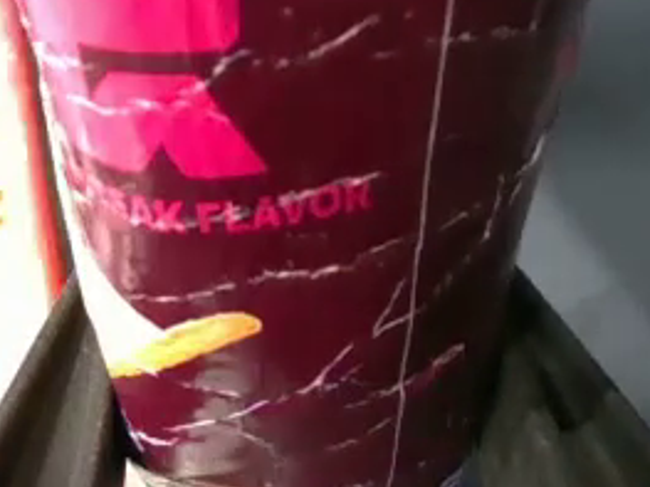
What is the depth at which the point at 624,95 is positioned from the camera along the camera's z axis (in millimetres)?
286

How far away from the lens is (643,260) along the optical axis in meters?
0.236

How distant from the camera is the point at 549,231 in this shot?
0.249m

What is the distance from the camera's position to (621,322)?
224 millimetres

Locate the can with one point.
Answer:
(295, 216)
